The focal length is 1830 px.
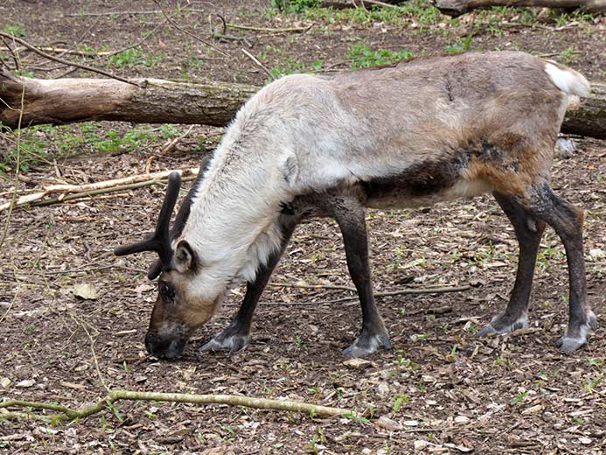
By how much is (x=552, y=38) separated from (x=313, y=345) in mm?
14259

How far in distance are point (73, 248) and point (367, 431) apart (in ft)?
21.8

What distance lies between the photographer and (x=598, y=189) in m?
16.9

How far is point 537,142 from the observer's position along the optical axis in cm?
1124

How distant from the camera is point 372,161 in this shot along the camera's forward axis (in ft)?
37.6

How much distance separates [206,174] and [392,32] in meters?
16.5

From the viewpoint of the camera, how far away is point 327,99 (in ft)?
38.2

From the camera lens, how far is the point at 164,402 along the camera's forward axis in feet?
34.1

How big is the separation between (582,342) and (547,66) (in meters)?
1.77

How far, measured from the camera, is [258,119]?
38.2 ft

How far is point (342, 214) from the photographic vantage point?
11514mm

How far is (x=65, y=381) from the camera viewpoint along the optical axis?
1122 cm

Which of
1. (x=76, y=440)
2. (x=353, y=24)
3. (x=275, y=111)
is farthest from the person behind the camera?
(x=353, y=24)

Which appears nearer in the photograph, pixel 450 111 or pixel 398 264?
pixel 450 111

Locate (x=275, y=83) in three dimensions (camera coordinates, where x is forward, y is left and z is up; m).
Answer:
(12.08, 0.18, 0.95)

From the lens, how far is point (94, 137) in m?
20.6

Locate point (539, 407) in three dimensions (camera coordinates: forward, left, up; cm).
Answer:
(1000, -129, -98)

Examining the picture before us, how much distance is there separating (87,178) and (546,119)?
803 centimetres

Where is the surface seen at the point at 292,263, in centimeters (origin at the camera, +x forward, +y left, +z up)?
(1528, 9, -30)

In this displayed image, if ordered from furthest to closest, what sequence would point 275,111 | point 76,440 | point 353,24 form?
point 353,24 → point 275,111 → point 76,440

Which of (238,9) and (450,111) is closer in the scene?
(450,111)

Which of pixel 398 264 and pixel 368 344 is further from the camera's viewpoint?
pixel 398 264

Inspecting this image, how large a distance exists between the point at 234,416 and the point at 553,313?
10.9 feet
